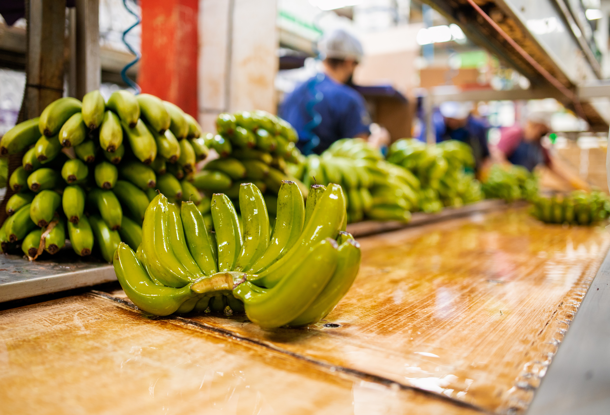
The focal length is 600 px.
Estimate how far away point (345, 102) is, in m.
3.085
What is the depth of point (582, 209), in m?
2.683
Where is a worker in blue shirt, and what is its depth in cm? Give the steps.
Position in the image: (329, 97)
Opposite edges: (315, 151), (346, 32)
Apparent size = √((346 − 315)² + (151 − 32)²) = 123 px
Actual size ≈ 65.0 cm
Depth = focal length × actual size / apparent size = 600 × 65.0 / 123 = 317.1 cm
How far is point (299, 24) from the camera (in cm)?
354.2
